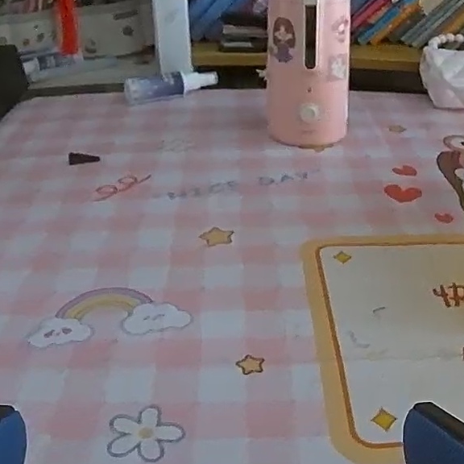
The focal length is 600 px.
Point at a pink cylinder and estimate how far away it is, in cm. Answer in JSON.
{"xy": [310, 9], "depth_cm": 52.1}
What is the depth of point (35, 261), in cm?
44.9
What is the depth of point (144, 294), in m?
0.41
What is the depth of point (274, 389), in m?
0.33
